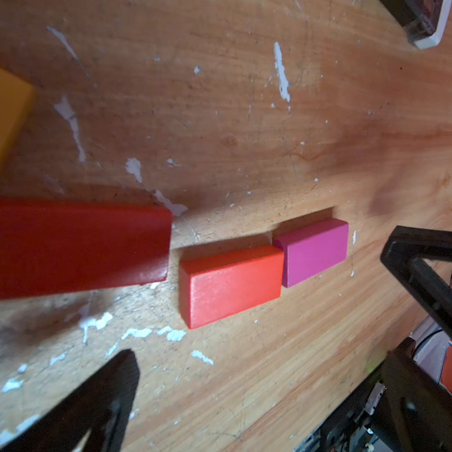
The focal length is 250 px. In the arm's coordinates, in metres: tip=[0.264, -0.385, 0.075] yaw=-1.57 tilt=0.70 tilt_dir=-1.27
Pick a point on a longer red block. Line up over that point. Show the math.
Longer red block: pixel (35, 247)
Spot straight below the gripper: (208, 309)
Offset right in the image ≈ -0.057 m
Offset up in the image ≈ 0.045 m
Image right, in the arm's axes = (cos(yaw), sin(yaw)) = (cos(-1.57), sin(-1.57)) = (0.001, -1.000)
Image up, in the arm's axes = (-sin(yaw), cos(yaw)) = (1.000, 0.001)
Move = offset right * image right + offset up * image up = -0.057 * (0.001, -1.000) + 0.045 * (1.000, 0.001) = (0.045, 0.057) m
Target = tip + move = (0.264, -0.385) + (0.045, 0.057) = (0.309, -0.328) m
Distance to move = sqrt(0.045^2 + 0.057^2) = 0.073 m
Lined up already (within 0.02 m)? 0.073 >= 0.02, so no
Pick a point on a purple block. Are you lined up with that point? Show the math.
Purple block: pixel (313, 247)
Spot straight below the gripper: (208, 309)
Offset right in the image ≈ 0.075 m
Offset up in the image ≈ 0.013 m
Image right, in the arm's axes = (cos(yaw), sin(yaw)) = (cos(-1.57), sin(-1.57)) = (0.001, -1.000)
Image up, in the arm's axes = (-sin(yaw), cos(yaw)) = (1.000, 0.001)
Move = offset right * image right + offset up * image up = 0.075 * (0.001, -1.000) + 0.013 * (1.000, 0.001) = (0.013, -0.075) m
Target = tip + move = (0.264, -0.385) + (0.013, -0.075) = (0.277, -0.460) m
Distance to move = sqrt(0.013^2 + (-0.075)^2) = 0.076 m
Lined up (within 0.02 m)? 0.076 >= 0.02, so no
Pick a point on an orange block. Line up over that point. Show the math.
Orange block: pixel (228, 283)
Spot straight below the gripper: (208, 309)
Offset right in the image ≈ 0.012 m
Offset up in the image ≈ 0.009 m
Image right, in the arm's axes = (cos(yaw), sin(yaw)) = (cos(-1.57), sin(-1.57)) = (0.001, -1.000)
Image up, in the arm's axes = (-sin(yaw), cos(yaw)) = (1.000, 0.001)
Move = offset right * image right + offset up * image up = 0.012 * (0.001, -1.000) + 0.009 * (1.000, 0.001) = (0.009, -0.012) m
Target = tip + move = (0.264, -0.385) + (0.009, -0.012) = (0.273, -0.397) m
Distance to move = sqrt(0.009^2 + (-0.012)^2) = 0.015 m
Lined up already (within 0.02 m)? 0.015 < 0.02, so yes
